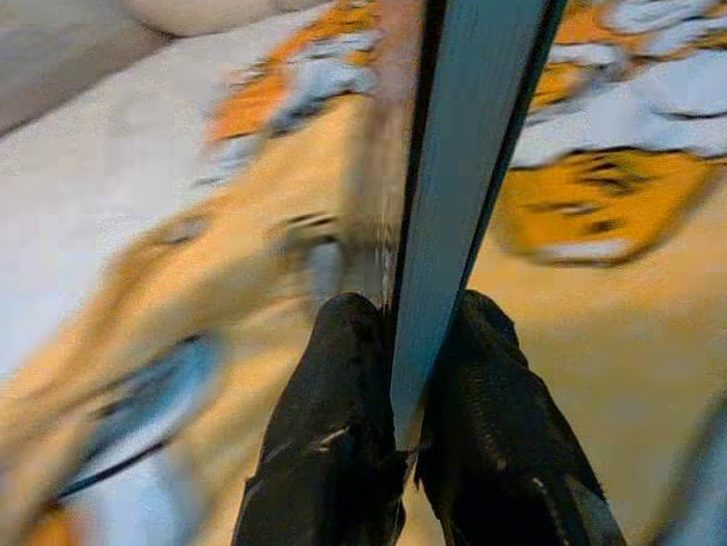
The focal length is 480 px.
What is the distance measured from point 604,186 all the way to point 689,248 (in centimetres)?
6.6

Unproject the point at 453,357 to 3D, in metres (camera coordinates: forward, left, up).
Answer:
(0.071, -0.013, -0.012)

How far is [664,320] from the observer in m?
0.201

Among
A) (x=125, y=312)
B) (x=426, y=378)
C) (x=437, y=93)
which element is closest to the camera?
(x=437, y=93)

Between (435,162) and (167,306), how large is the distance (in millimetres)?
256

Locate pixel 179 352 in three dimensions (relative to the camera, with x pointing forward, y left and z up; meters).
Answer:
(0.269, 0.102, -0.044)

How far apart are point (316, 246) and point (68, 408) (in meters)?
0.158

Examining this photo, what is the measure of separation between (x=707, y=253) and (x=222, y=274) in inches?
9.65

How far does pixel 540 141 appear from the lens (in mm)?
331

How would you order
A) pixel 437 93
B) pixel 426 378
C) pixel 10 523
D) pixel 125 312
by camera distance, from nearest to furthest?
pixel 437 93, pixel 426 378, pixel 10 523, pixel 125 312

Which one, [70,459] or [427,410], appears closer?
[427,410]

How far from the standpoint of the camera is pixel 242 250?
0.284 metres

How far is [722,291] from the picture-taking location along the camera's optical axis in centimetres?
20.1

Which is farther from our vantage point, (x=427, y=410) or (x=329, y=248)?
(x=329, y=248)

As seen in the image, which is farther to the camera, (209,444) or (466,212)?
(209,444)

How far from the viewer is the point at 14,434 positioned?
0.862 ft

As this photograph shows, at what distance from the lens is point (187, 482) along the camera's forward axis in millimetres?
231

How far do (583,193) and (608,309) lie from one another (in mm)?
90

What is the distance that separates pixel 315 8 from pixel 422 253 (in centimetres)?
116.8

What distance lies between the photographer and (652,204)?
0.251 m

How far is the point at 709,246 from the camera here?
21.9 cm

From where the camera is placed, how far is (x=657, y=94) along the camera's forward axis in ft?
1.062

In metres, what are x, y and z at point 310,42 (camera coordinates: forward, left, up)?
(0.774, 0.086, 0.374)
